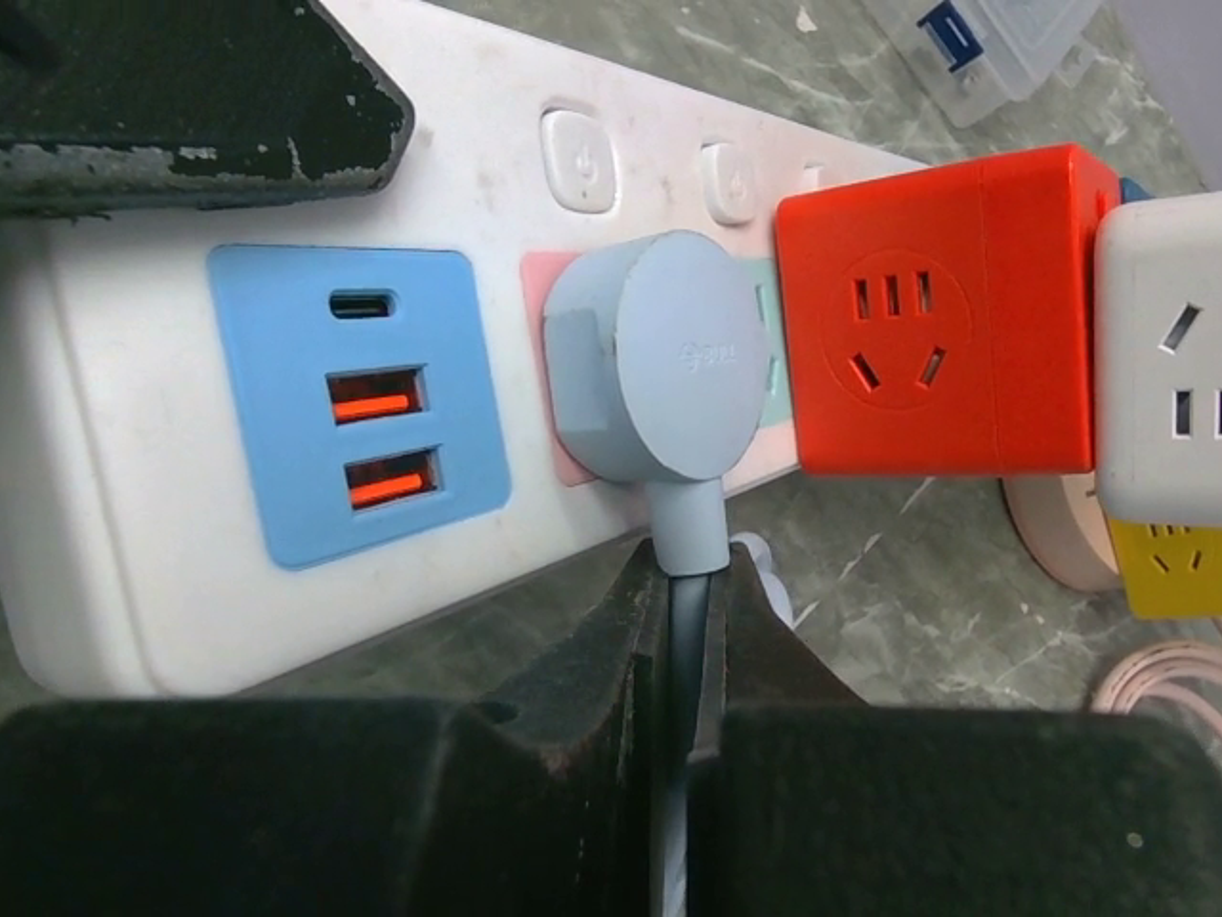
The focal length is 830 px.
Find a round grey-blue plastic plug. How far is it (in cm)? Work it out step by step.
Location: (655, 329)
Endpoints: (640, 240), (689, 575)
Span in pixels = √((689 − 640)² + (575 − 240)²) = 339 px
Actual span ≈ 4.8 cm
Depth = focal length × actual span ÷ span in pixels = 830 × 4.8 ÷ 339 = 11.8 cm
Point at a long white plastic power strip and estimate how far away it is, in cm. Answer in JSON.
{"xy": [58, 310], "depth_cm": 7.0}
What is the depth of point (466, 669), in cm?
21.4
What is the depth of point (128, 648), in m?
0.074
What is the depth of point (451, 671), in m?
0.212
